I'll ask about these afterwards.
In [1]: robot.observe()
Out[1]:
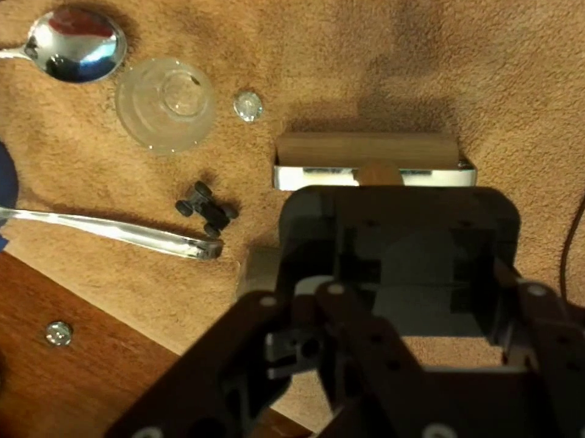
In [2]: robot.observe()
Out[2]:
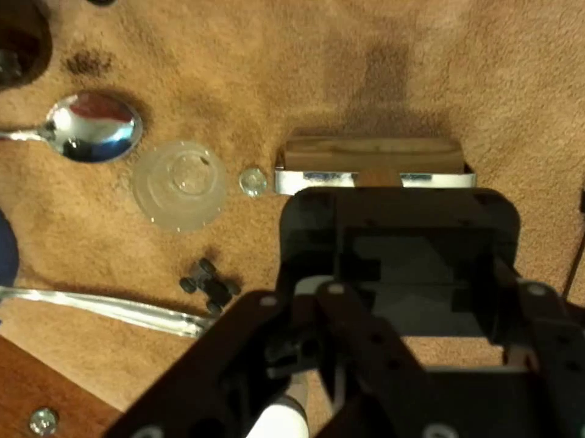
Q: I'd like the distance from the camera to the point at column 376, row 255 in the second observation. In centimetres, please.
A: 14.5 centimeters
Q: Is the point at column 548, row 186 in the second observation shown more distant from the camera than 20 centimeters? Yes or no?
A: yes
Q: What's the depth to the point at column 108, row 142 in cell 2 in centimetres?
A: 28.2 centimeters
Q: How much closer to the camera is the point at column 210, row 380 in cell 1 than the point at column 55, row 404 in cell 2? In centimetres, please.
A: 25.5 centimeters
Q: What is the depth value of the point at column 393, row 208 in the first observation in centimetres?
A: 15.6 centimeters
